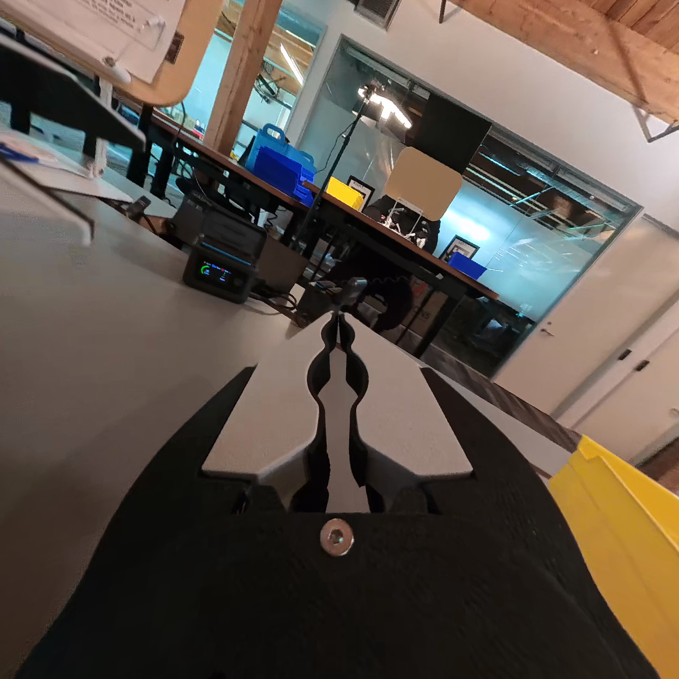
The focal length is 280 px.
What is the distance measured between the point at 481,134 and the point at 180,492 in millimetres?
1588

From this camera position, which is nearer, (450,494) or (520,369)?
(450,494)

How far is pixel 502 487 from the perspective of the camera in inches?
2.41

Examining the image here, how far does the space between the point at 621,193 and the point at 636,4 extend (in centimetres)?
150.7

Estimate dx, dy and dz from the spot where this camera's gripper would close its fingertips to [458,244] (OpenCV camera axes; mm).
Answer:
(995, -784, 2229)

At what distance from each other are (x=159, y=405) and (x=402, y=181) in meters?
1.59

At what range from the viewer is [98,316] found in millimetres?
216

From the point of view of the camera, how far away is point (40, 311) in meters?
0.19

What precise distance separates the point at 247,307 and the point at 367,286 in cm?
135.3

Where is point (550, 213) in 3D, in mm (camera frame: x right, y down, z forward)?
(2417, -1446, 3259)

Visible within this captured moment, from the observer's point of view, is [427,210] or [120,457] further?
[427,210]

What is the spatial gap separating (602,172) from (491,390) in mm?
2594

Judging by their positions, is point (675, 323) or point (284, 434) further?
point (675, 323)

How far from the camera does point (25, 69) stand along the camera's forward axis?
0.08 m

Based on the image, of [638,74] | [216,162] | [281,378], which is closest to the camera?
[281,378]

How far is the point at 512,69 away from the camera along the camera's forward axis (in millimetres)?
2917

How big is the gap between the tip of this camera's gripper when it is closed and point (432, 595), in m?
0.12

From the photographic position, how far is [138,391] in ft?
0.59

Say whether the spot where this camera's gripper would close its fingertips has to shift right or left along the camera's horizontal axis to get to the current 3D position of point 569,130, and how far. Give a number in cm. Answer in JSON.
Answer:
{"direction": "right", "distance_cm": 239.0}

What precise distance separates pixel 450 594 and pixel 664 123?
15.528 ft

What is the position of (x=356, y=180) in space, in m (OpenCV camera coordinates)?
(0.139, -1.319, 2.363)

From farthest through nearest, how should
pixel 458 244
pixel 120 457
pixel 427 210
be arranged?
pixel 458 244 → pixel 427 210 → pixel 120 457

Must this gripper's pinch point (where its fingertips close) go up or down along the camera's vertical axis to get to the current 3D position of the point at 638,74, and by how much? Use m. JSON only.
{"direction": "up", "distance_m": 2.486}

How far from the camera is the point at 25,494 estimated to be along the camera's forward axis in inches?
4.47

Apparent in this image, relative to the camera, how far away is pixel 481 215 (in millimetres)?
3390

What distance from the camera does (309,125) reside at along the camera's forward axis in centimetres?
353.9

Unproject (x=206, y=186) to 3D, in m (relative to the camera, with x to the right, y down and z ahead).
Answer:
(-1.123, -1.296, 2.408)
